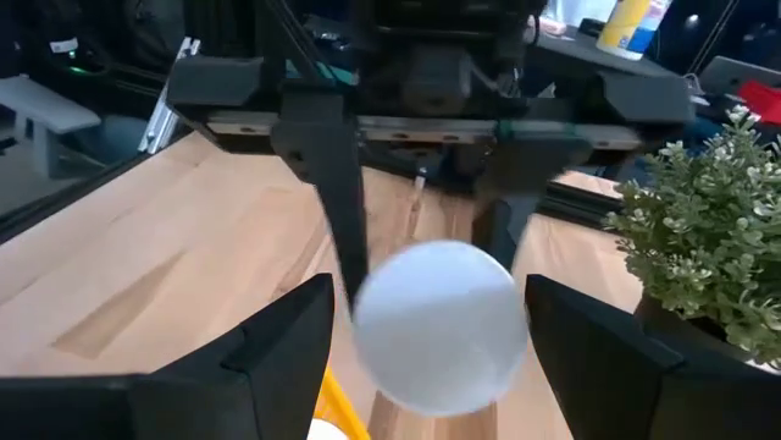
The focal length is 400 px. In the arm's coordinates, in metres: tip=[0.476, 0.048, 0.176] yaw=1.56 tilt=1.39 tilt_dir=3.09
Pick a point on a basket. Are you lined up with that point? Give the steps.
Basket: pixel (334, 411)
Where the gripper would land if lowered straight down: (437, 288)
Offset right in the picture: about -0.020 m
Offset up in the picture: about 0.037 m (as if seen from straight overhead; perspective puts the point's pixel below the landing spot)
Picture right, in the arm's axes = (cos(yaw), sin(yaw)) = (cos(1.56), sin(1.56)) = (0.011, 1.000)
Picture up, in the arm's axes = (-sin(yaw), cos(yaw)) = (-1.000, 0.011)
Move = offset right * picture right + offset up * picture up = -0.020 * (0.011, 1.000) + 0.037 * (-1.000, 0.011) = (-0.037, -0.020) m
New position = tip + move = (0.476, 0.048) + (-0.037, -0.020) = (0.439, 0.028) m
Distance to move = sqrt((-0.037)^2 + (-0.020)^2) = 0.042 m
Lined up (within 0.02 m)? 0.042 >= 0.02, so no
